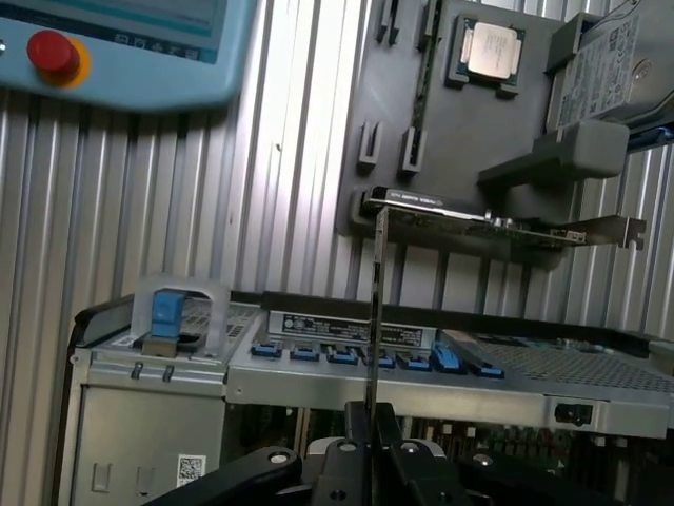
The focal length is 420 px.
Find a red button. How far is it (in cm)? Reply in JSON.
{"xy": [53, 53], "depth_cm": 28.6}
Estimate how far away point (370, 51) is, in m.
0.354
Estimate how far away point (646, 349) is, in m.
0.332
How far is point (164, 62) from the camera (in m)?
0.311
